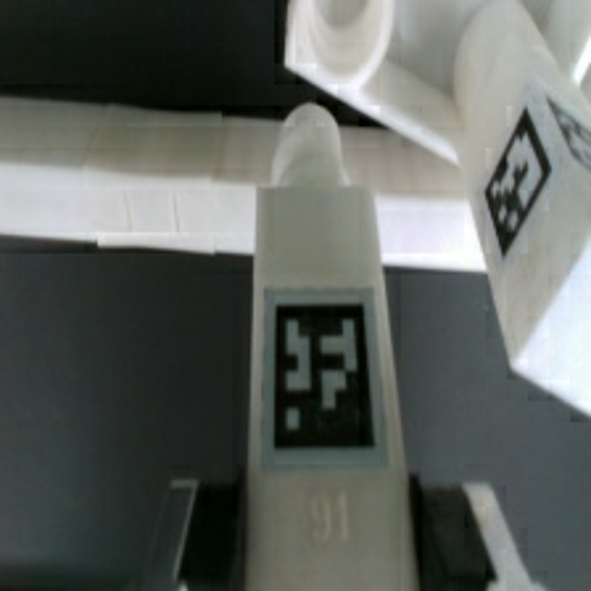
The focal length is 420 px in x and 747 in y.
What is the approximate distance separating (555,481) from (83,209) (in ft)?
1.002

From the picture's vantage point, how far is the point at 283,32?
174 millimetres

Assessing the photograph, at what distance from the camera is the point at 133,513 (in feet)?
1.032

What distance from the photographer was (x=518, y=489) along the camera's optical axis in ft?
0.965

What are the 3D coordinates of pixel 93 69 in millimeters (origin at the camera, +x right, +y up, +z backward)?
(-90, 54, -182)

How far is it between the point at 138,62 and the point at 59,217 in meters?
0.049

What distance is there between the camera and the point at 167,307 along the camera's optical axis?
9.23 inches

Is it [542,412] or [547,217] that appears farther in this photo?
[542,412]

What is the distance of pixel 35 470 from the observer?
295 mm

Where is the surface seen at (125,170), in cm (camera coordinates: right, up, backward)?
(-7.0, 2.7, -16.7)

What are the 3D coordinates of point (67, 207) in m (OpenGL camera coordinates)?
(-0.095, 0.019, -0.171)

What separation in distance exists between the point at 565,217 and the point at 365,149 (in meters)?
0.088

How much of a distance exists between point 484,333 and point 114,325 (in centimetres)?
21.1

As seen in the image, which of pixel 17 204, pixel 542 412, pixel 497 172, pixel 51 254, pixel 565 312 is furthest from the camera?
pixel 542 412

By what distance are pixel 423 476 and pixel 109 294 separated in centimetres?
21.3

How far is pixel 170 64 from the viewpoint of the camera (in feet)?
0.591

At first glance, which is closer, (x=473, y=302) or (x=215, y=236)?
(x=215, y=236)

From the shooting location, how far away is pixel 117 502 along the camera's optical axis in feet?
1.014

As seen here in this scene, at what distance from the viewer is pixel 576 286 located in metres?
0.104

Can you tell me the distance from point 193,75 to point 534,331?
14.2 cm

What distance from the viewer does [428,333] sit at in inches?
9.40

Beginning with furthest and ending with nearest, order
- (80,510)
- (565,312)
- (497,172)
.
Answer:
(80,510) > (497,172) > (565,312)

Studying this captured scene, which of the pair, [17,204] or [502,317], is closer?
[502,317]
